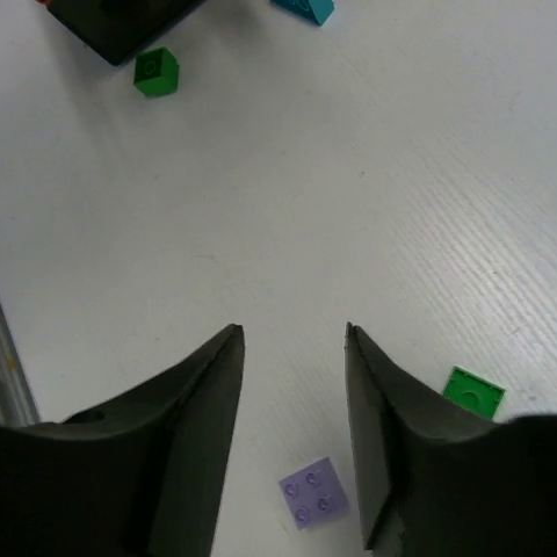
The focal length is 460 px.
Q: Does the green brick @ (x=474, y=392) have to shift right to be in line with the gripper, which stays put? True or false?
A: false
Q: With fingertips that can travel 40 cm in a straight line, would the gripper manage to reach the purple brick @ (x=313, y=493)? True or false?
A: true
Q: To get to the green brick @ (x=474, y=392), does the purple brick @ (x=313, y=493) need to travel up or down in the frame?
A: up
Q: Is a 2.7 cm forward movement of the gripper going to undershoot the green brick @ (x=474, y=392) with the fingertips? True or false?
A: true
